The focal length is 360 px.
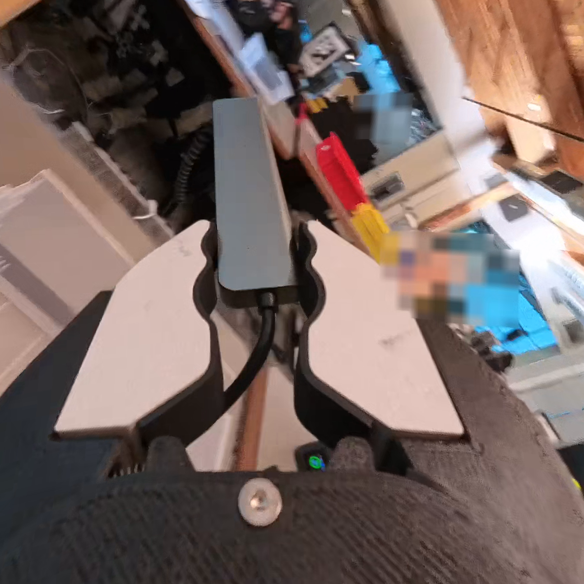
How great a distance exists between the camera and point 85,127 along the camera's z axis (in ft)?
4.71

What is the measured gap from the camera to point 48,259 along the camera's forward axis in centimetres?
24.6

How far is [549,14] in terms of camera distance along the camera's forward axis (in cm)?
410.7

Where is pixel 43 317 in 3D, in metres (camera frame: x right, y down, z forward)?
(-0.202, 0.018, 0.278)

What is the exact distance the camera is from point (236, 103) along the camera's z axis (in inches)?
6.85

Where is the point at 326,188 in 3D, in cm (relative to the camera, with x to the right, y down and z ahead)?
(12.6, -45.0, 149.2)

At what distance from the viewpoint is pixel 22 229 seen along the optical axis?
0.23 meters

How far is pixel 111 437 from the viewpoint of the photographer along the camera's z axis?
0.06 metres

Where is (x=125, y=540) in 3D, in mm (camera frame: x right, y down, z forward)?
(-22, 31, 49)

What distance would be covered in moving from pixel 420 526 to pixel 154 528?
0.114 feet

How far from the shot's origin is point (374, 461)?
0.07 metres

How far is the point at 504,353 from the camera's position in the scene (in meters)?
3.80

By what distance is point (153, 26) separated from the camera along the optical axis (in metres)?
1.44
